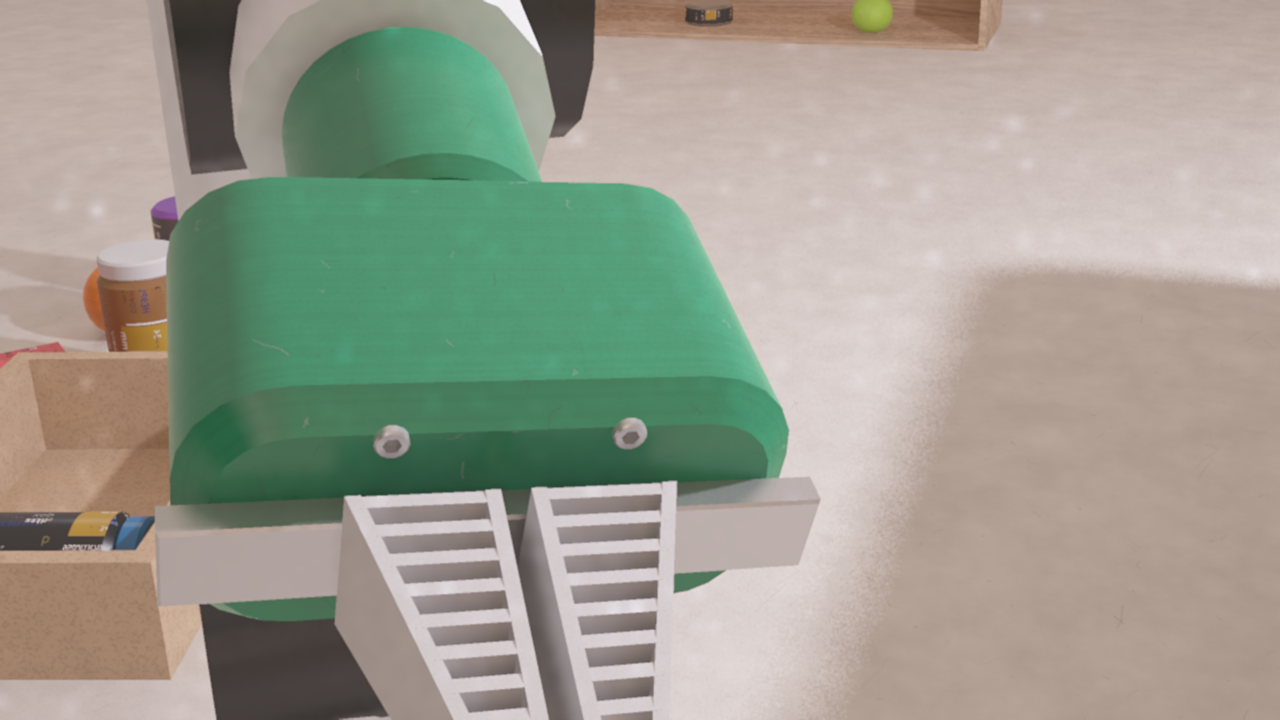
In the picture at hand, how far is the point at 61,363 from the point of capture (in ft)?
3.514

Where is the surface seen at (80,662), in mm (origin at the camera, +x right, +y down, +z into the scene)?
(-310, 167, 825)

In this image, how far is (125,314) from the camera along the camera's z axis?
1154 millimetres

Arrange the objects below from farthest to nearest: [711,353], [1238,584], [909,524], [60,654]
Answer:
[909,524] → [1238,584] → [60,654] → [711,353]

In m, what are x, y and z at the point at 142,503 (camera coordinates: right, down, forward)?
(-0.339, 0.098, 1.016)

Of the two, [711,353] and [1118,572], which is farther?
[1118,572]

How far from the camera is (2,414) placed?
1.030 meters

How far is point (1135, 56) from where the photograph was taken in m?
2.339

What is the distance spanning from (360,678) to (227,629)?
5.4 centimetres

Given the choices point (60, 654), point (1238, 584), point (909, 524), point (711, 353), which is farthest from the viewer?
point (909, 524)

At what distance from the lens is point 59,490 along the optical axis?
1.037 metres

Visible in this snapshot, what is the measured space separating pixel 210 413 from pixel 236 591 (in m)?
0.026

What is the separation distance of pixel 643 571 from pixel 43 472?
962 millimetres

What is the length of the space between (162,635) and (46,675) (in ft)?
0.243

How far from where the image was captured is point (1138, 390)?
1160 millimetres

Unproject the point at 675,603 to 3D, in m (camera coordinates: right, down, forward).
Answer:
(0.021, 0.145, 0.889)

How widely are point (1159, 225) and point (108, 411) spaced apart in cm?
104.7

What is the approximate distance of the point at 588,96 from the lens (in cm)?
216.2

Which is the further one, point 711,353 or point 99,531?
point 99,531

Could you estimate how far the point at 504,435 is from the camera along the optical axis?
0.209 m

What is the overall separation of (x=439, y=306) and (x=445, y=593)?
47mm

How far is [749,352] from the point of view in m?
0.231

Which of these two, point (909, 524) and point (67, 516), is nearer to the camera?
point (67, 516)
